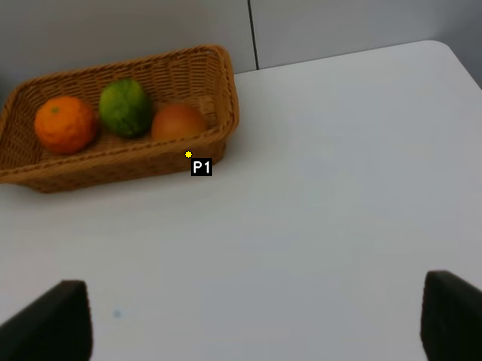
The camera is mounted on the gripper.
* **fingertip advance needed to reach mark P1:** 391mm
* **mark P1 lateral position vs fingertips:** 61mm to the left
